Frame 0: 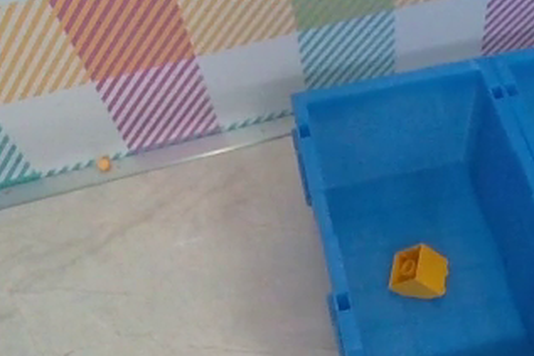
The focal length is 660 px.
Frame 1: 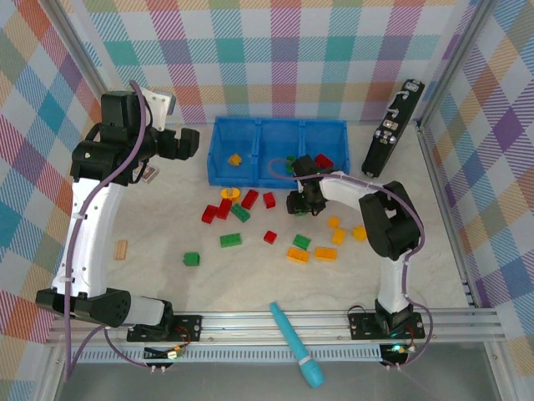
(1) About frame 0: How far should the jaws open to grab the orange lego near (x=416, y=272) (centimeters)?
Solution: 4.5 cm
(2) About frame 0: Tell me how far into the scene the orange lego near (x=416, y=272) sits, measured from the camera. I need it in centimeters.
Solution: 50.3 cm
